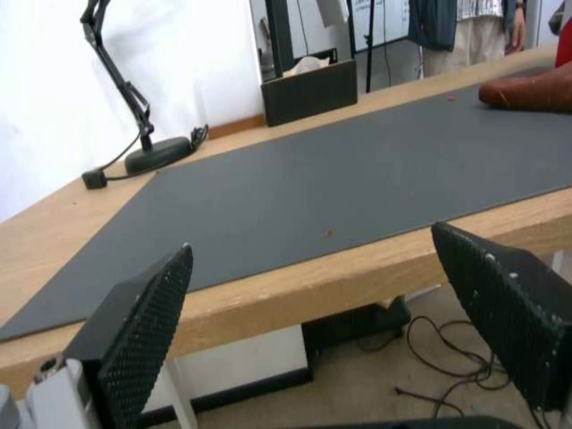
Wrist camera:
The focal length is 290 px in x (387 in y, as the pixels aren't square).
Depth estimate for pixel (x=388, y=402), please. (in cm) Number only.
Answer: 99.4
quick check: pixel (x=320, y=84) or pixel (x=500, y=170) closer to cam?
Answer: pixel (x=500, y=170)
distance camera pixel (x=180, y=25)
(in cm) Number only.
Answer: 76.5
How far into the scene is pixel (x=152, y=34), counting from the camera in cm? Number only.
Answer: 76.5
